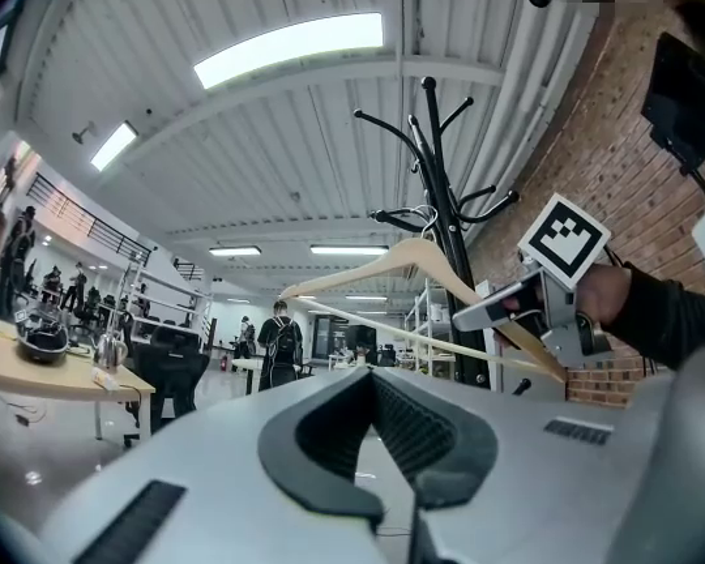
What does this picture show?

It is a wide-angle view from a gripper facing a wooden hanger on a black coat stand in a large, busy indoor workspace.

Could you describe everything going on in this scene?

A wooden clothes hanger hangs on a black coat stand beside a brick wall, with a second gripper bearing a black-and-white square marker at its right end and a person's hand right by that gripper. Dark gripper fingers fill the foreground. Behind them is a large bright room with a corrugated white ceiling, tables, shelves and a few people.

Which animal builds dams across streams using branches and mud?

The beaver

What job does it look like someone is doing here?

Handling a hanger on a coat stand

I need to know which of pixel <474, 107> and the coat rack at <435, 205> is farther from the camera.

Pixel <474, 107> is further away.

